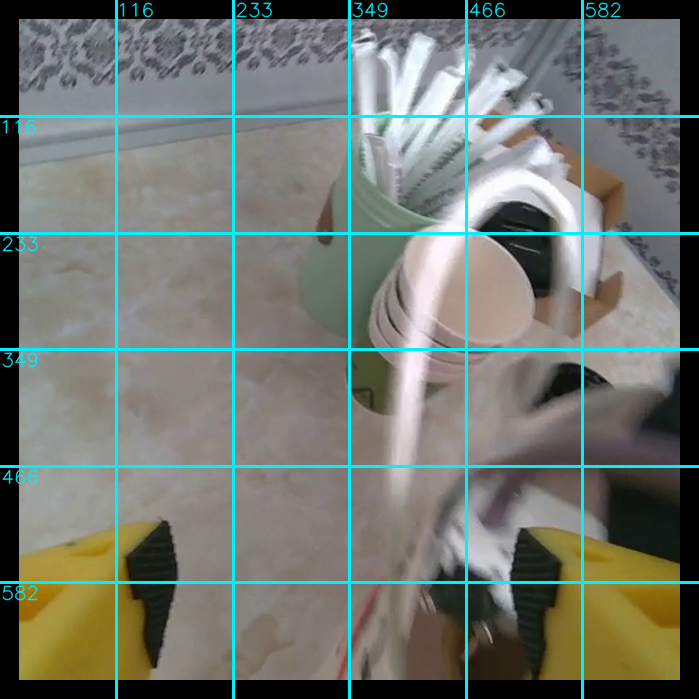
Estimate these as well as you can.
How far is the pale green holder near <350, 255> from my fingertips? 321 mm
